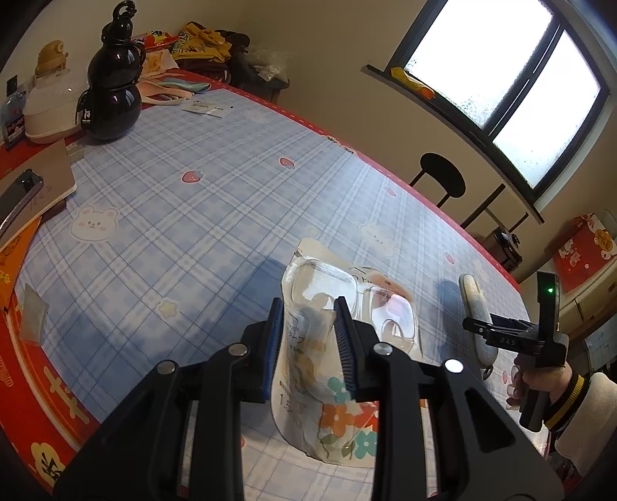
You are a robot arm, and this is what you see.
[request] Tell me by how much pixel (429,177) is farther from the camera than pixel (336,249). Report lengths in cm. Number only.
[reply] 94.0
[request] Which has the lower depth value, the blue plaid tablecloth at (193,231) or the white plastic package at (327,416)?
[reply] white plastic package
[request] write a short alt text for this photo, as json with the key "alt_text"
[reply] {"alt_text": "a robot gripper over a table with a blue plaid cloth, with a clear floral package between its jaws and a person's hand holding another gripper on the right"}
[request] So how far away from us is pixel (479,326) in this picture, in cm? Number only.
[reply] 24.5
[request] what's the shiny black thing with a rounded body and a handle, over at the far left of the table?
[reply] a black jug or thermos
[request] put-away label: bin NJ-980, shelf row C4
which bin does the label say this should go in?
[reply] it should go in bin NJ-980.
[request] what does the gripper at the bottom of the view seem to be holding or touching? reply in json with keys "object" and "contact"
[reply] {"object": "clear plastic package with a colorful floral design", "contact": "between the jaws, seemingly held or touched"}
